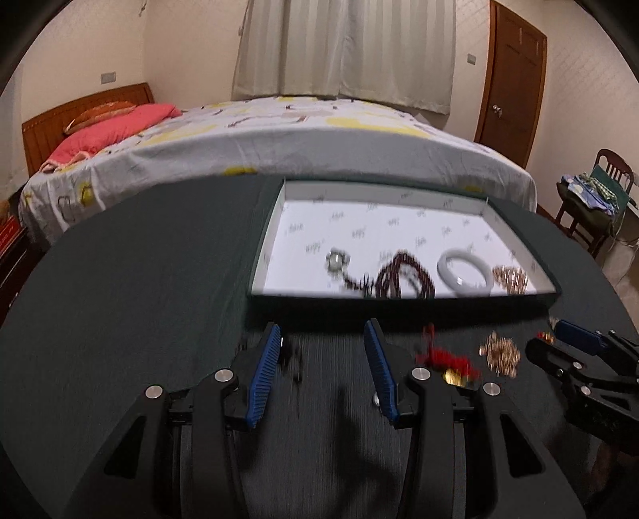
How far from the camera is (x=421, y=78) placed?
1329 mm

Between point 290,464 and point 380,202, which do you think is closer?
point 290,464

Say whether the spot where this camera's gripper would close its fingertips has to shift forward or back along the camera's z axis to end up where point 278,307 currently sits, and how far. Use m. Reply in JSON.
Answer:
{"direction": "forward", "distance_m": 0.042}

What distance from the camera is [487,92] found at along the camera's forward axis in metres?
1.34

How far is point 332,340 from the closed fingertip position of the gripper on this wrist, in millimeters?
53

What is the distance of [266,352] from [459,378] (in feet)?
0.47

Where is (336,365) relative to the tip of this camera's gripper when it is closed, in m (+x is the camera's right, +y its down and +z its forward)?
(0.010, 0.035, 0.034)

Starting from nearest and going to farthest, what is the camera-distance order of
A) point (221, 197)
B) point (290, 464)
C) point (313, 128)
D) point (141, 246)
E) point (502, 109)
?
point (290, 464) → point (141, 246) → point (221, 197) → point (313, 128) → point (502, 109)

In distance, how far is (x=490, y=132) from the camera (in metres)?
1.59

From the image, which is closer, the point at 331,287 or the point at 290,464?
the point at 290,464

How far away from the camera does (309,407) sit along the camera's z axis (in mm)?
140

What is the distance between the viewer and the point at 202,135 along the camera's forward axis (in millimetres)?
480

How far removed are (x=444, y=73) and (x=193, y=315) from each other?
218.5cm

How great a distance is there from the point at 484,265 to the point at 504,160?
1.808 ft

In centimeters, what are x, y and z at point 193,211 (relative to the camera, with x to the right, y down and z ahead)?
(-20.1, -8.7, 33.6)

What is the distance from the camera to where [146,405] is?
0.05 meters

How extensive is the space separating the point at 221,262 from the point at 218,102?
195.0 cm

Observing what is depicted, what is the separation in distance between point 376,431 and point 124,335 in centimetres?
22.0

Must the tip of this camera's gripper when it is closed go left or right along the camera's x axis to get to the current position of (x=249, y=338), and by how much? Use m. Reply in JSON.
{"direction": "left", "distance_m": 0.056}

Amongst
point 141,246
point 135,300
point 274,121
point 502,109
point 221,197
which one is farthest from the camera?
point 502,109

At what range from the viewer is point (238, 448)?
4.48 inches

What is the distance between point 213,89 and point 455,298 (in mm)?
2132

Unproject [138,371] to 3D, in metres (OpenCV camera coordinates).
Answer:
(-0.146, 0.083, 0.140)

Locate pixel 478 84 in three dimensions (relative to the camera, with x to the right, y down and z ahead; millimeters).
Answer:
(1339, -1572, 1323)

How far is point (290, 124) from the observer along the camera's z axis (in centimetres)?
51.5

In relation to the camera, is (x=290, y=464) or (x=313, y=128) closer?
(x=290, y=464)

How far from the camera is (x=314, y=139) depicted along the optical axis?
0.48m
